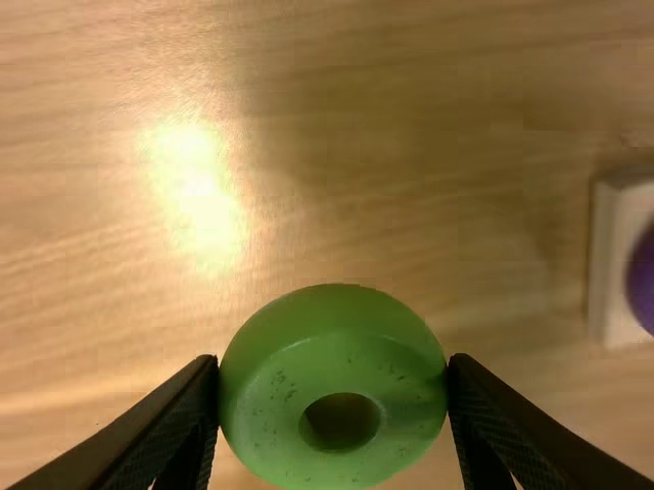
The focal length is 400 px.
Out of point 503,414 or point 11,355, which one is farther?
point 11,355

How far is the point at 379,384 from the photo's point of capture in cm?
8.8

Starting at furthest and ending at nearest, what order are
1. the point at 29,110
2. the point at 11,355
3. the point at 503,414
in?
the point at 11,355 → the point at 29,110 → the point at 503,414

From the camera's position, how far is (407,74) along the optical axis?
0.466ft

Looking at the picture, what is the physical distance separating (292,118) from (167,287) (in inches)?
3.56

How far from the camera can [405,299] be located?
0.188m

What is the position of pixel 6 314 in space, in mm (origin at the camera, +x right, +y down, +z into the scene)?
(-140, 31, 171)

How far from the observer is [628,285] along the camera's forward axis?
0.534ft

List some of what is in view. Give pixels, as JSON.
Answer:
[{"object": "light green ring", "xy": [296, 449]}]

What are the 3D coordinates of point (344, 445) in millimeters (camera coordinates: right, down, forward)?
(3, 49, 96)

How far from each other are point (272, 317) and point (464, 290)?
0.125 meters

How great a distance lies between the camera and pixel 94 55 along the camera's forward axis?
0.129 m

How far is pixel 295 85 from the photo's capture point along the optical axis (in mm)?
140

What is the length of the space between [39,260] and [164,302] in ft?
0.168

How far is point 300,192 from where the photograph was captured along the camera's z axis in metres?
0.159

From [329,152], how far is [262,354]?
9.1cm

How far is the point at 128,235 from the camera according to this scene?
0.525ft

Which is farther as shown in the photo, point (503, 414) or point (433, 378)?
point (433, 378)
